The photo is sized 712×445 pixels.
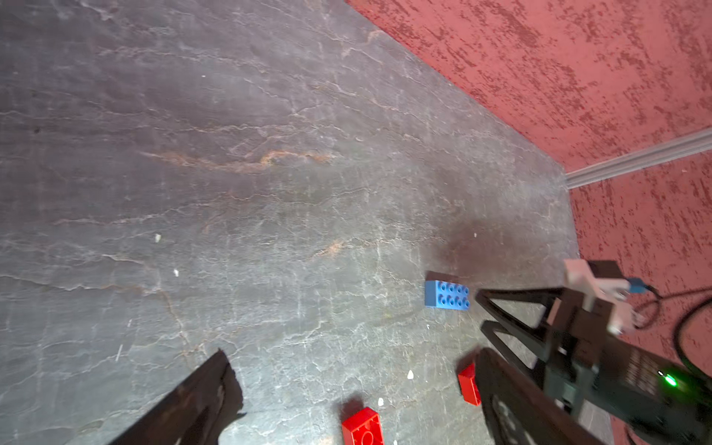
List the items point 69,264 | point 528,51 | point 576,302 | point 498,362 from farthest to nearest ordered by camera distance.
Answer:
point 528,51, point 576,302, point 69,264, point 498,362

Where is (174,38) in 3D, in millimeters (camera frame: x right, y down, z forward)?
(-167, -159, 233)

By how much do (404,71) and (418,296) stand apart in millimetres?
332

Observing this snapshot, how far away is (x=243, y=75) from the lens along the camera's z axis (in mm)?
262

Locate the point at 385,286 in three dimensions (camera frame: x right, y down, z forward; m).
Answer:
(0.039, 0.074, 0.303)

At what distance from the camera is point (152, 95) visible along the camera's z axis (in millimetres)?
214

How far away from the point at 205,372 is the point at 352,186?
0.25m

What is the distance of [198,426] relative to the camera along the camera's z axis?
79mm

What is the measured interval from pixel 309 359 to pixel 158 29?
0.32m

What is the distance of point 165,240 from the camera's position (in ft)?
0.65

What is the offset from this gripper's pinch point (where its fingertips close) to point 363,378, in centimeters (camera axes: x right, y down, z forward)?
(1.1, 10.5, 16.8)

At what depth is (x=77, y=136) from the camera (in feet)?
0.60

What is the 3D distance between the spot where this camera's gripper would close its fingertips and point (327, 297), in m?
0.17

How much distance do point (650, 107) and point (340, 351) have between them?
0.74m

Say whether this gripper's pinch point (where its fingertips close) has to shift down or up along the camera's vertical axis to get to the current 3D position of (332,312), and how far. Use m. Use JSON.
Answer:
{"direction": "down", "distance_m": 0.039}

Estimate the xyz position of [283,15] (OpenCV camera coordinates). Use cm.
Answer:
(-8.5, -23.5, 30.6)

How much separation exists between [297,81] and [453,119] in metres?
0.30

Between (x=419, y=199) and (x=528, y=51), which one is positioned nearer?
(x=419, y=199)

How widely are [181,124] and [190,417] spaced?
225mm

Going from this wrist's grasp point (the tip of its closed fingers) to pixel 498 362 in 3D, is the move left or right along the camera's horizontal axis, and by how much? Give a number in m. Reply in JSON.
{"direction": "right", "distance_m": 0.049}

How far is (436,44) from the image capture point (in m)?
0.43

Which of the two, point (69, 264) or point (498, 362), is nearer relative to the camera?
point (498, 362)

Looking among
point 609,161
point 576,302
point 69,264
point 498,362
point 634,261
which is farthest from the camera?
point 609,161

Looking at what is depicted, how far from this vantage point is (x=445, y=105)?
45.8cm

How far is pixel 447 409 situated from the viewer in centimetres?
31.4

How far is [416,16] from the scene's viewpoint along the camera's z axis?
1.295 ft
